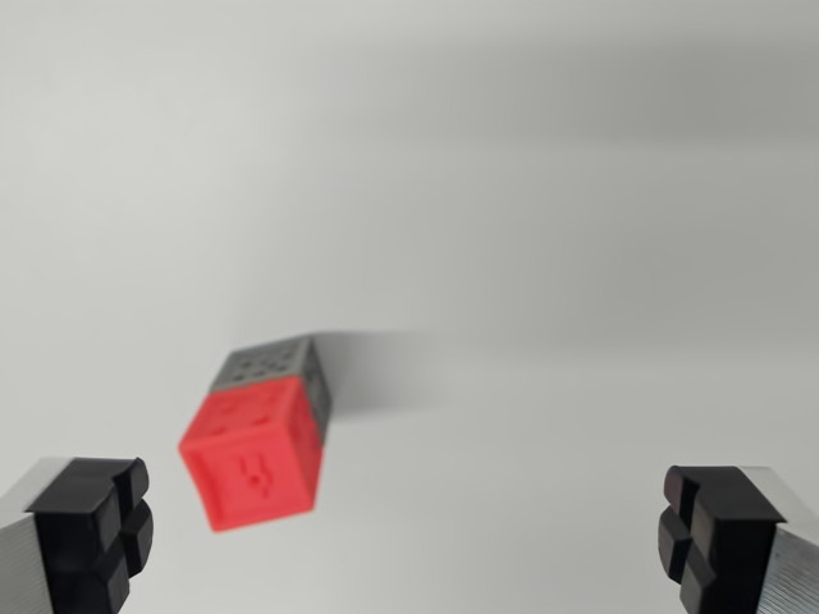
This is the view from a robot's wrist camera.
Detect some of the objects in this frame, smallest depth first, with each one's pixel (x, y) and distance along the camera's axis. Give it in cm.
1. red block: [252, 453], 32.1 cm
2. gray block: [298, 356], 38.8 cm

